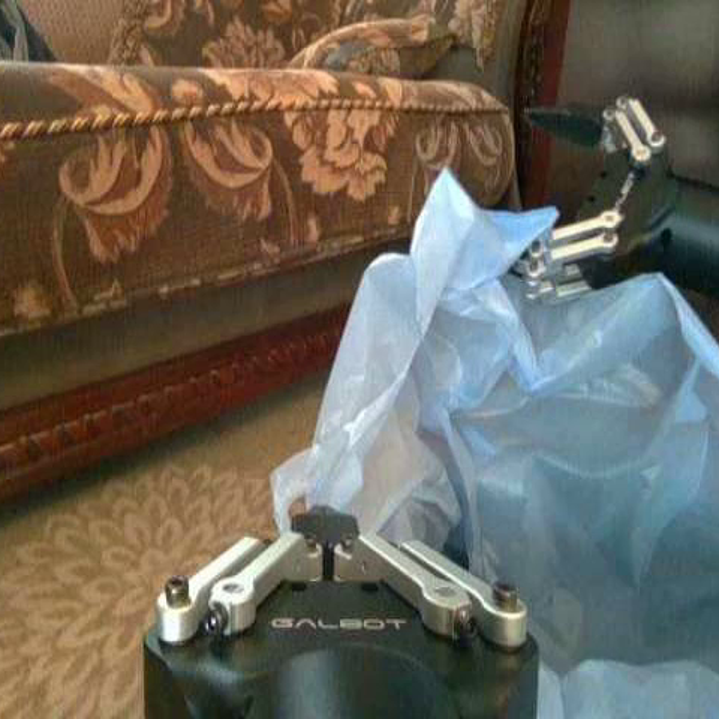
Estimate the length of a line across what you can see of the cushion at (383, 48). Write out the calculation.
Actual size ≈ 34.1 cm
Edge pixels: (304, 48), (448, 48)
Size in the image = 448 − 304 = 144 px
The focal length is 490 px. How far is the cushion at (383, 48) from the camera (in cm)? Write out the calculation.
Depth = focal length × actual size ÷ size in the image = 490 × 34.1 ÷ 144 = 116.0 cm
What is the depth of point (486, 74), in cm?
113.3
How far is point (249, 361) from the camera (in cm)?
81.9
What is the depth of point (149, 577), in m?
0.633
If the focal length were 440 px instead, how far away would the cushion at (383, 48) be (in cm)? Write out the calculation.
Depth = focal length × actual size ÷ size in the image = 440 × 34.1 ÷ 144 = 104.2 cm
